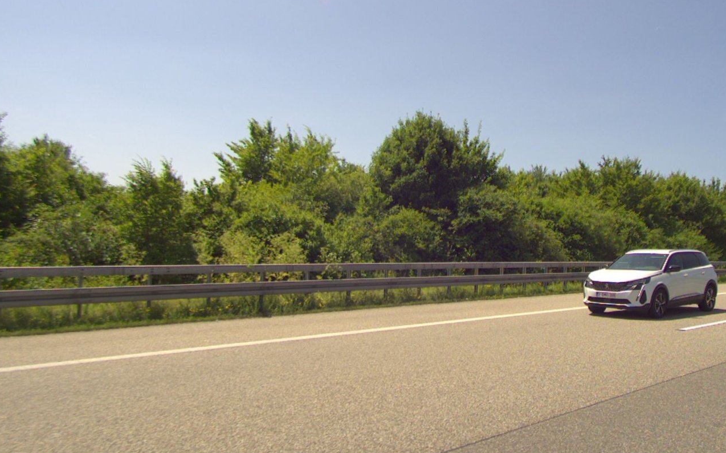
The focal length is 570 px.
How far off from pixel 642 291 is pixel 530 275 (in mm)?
7522

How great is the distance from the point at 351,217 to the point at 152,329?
1234 cm

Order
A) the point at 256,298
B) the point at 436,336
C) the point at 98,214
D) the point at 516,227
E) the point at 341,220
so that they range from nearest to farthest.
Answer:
the point at 436,336 → the point at 256,298 → the point at 98,214 → the point at 341,220 → the point at 516,227

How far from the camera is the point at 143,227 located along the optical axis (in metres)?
17.6

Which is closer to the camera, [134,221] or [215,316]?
[215,316]

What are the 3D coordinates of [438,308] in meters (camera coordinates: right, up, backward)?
(2.05, -2.13, -15.07)

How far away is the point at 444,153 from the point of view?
24.9m

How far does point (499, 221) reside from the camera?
24973 millimetres

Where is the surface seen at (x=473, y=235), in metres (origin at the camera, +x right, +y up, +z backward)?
(4.72, -0.36, -23.58)

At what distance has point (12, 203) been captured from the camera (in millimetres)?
17091

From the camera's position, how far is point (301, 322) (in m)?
12.2

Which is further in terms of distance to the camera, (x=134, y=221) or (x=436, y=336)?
(x=134, y=221)

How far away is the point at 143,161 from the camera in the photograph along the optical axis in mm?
17880

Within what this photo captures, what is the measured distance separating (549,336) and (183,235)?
40.0ft

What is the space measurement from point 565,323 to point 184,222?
42.9 feet

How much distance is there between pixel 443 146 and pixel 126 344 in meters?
18.4

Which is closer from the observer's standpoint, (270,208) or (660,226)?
(270,208)

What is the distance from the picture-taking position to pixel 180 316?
501 inches

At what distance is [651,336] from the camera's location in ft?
32.0

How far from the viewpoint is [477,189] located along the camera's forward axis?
24445 millimetres

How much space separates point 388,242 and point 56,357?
15633mm

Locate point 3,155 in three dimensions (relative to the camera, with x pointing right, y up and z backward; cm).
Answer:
(-1075, 205, -1821)

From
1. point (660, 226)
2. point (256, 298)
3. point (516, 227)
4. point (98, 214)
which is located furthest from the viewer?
point (660, 226)
